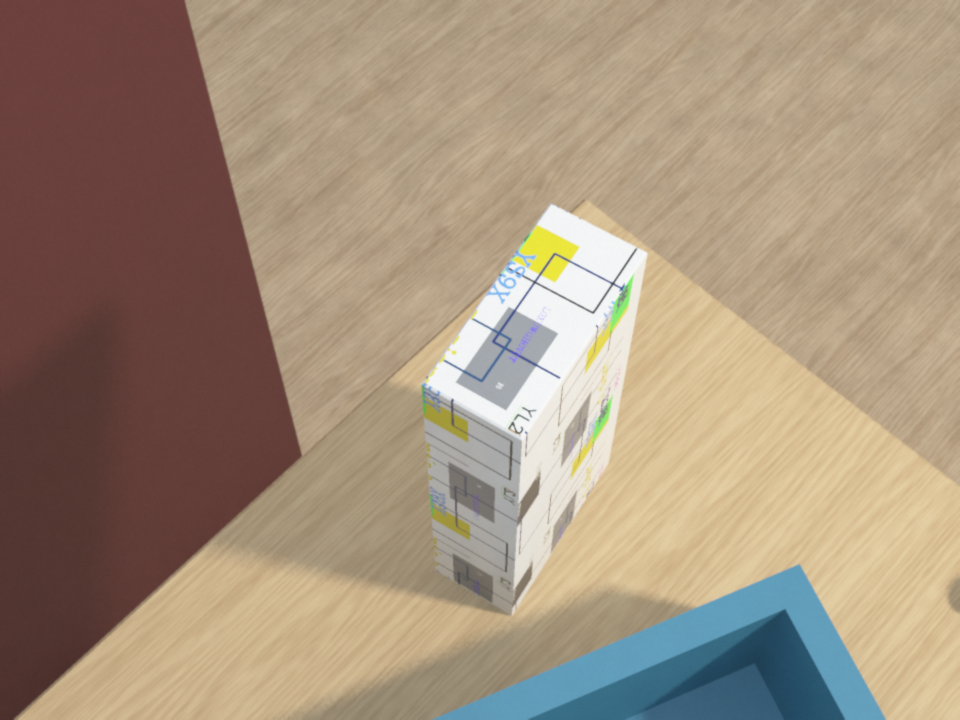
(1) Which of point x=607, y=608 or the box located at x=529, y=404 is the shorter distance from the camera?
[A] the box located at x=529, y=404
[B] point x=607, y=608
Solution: A
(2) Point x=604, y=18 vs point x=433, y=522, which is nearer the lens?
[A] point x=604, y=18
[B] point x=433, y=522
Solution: B
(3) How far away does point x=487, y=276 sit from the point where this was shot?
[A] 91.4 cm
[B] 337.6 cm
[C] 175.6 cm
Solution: C
